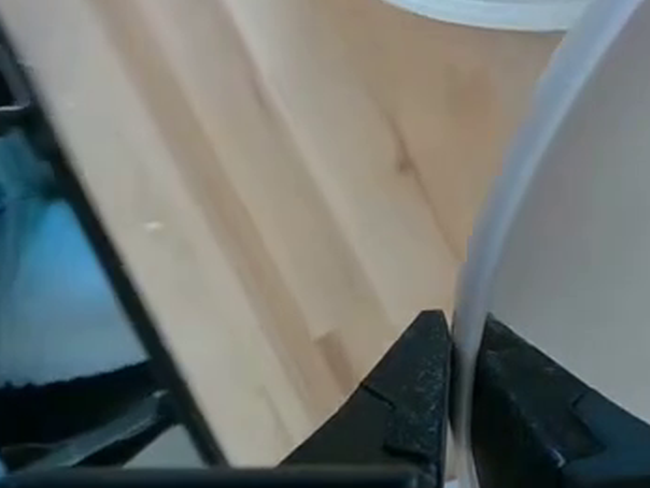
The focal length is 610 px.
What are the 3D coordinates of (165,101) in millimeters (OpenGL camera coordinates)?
(-78, 71, -320)

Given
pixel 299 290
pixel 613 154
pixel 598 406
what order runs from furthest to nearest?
pixel 299 290
pixel 613 154
pixel 598 406

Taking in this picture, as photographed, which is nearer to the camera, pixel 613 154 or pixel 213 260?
pixel 613 154

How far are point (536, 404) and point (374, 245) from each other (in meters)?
0.20

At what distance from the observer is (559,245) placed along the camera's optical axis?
0.383 feet

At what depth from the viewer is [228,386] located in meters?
0.34

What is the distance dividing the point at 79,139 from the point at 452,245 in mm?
229

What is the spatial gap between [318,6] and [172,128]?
105 mm

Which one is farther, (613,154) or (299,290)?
(299,290)

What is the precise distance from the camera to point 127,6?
1.050 ft

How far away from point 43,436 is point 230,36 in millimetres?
687

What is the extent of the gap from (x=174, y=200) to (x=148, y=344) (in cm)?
9.2

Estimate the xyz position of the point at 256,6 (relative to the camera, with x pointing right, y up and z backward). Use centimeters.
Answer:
(-2.9, 10.4, -27.6)

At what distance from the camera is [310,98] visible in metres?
0.27

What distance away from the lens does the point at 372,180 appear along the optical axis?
0.856 feet

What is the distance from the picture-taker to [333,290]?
0.29 m

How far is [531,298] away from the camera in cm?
11.6

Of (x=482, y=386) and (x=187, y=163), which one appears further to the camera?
(x=187, y=163)

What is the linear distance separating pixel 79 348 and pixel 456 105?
2.013 feet

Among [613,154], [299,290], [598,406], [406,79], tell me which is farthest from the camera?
[299,290]

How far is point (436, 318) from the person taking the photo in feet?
0.33

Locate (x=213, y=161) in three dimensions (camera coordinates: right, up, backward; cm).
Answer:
(-5.3, 4.0, -30.9)

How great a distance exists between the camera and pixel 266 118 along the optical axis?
28.6 cm
